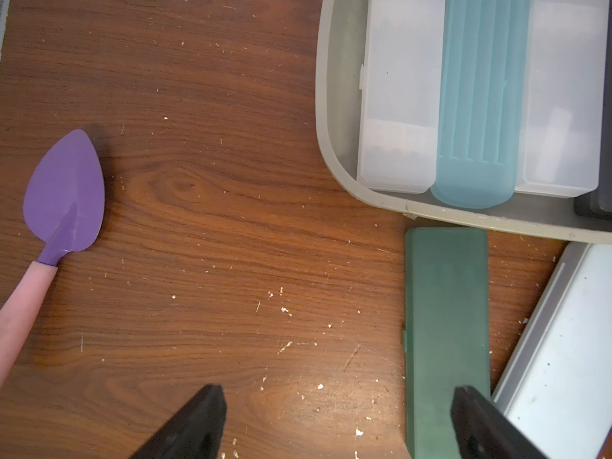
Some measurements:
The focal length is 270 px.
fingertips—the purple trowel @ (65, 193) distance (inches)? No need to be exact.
12 inches

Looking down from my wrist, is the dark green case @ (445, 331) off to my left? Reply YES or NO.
NO

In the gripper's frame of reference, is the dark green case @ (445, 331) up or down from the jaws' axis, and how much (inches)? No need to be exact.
down: 4 inches

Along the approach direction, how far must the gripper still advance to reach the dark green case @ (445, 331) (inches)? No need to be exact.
4 inches

